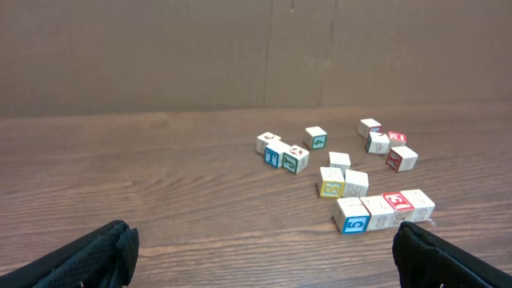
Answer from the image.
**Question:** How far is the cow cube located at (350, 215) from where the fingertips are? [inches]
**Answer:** 9.3 inches

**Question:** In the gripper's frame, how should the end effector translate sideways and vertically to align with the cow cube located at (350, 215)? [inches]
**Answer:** right by 4.3 inches / down by 5.2 inches

